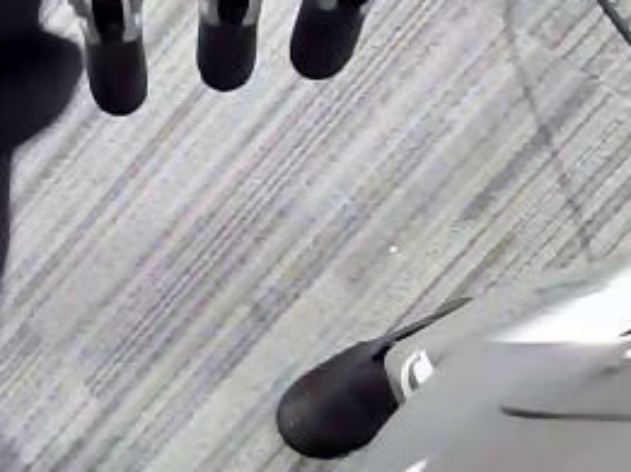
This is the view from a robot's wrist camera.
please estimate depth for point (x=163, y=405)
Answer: 62.9 cm.
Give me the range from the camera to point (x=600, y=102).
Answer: 62.6 cm.
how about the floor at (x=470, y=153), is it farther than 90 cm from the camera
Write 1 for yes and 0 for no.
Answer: 0
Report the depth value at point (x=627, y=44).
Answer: 63.9 cm.
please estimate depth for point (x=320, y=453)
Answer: 60.7 cm.
